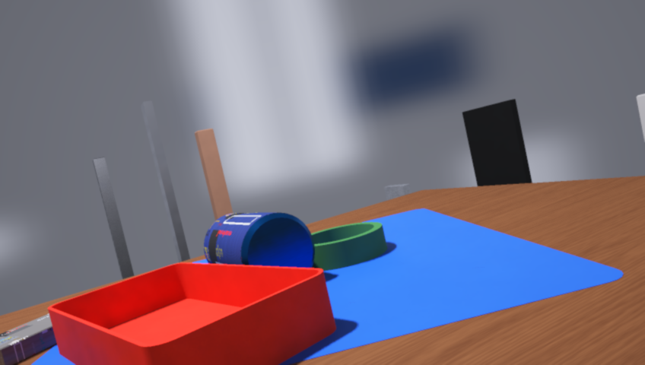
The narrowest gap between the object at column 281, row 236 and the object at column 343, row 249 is 0.6 cm.
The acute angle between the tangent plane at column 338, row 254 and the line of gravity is 0°.
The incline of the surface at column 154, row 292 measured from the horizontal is 90°.
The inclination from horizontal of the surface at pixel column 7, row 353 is 90°.
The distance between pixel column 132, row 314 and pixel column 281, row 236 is 14.8 cm.
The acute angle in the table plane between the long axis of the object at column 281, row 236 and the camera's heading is 29°.
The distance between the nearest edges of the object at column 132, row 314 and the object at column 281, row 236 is 0.9 cm.
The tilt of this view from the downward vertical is 87°.
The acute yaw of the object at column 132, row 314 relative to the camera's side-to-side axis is 48°.
